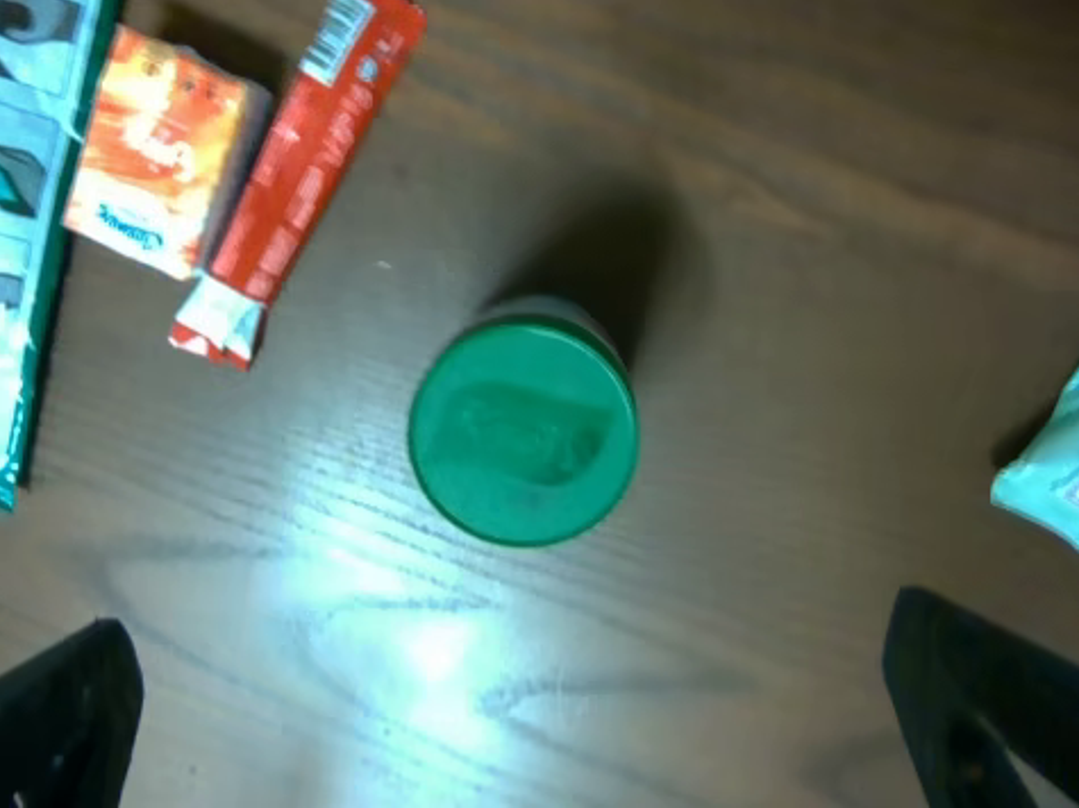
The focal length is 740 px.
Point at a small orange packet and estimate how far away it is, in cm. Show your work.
Pixel: (178, 114)
Edges: (126, 254), (197, 58)
Span in pixels = √((197 - 126)² + (254 - 58)²) = 208 px
True span ≈ 7.3 cm
Depth = focal length × true span / span in pixels = 740 × 7.3 / 208 = 26.0 cm
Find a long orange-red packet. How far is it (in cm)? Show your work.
Pixel: (371, 32)
Edges: (259, 154), (333, 190)
Span in pixels = √((333 - 259)² + (190 - 154)²) = 82 px
True span ≈ 2.9 cm
Depth = focal length × true span / span in pixels = 740 × 2.9 / 82 = 26.2 cm
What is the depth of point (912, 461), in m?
0.278
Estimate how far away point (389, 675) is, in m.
0.324
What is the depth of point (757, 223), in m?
0.266
